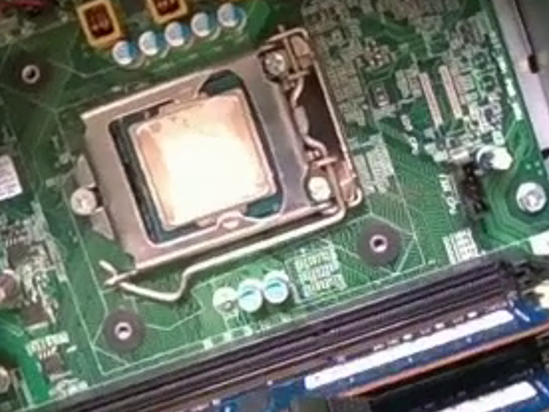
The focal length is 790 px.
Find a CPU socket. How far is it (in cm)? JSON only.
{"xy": [215, 166], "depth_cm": 21.2}
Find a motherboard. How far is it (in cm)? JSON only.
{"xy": [110, 72], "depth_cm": 21.5}
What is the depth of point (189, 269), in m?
0.216
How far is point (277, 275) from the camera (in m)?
0.218
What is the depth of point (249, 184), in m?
0.212
